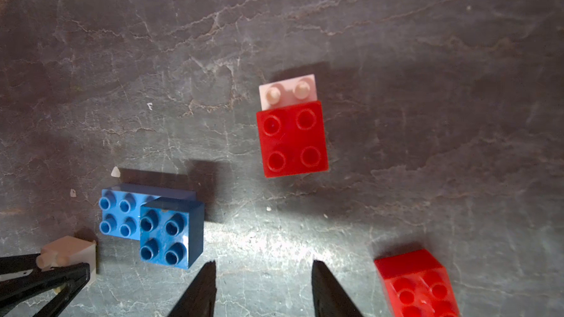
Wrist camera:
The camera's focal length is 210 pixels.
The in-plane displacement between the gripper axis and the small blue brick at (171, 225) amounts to 5 cm to the left and 0 cm up.
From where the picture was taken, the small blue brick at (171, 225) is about 12 cm away.
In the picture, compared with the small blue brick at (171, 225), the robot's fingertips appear lower.
